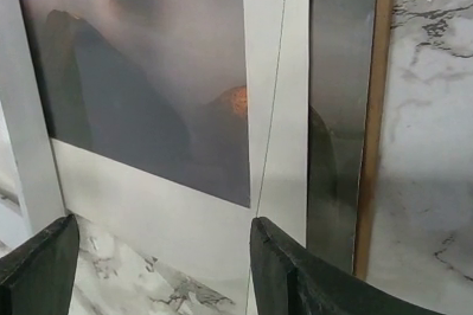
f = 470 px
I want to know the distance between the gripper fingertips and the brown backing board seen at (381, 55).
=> 3.3 inches
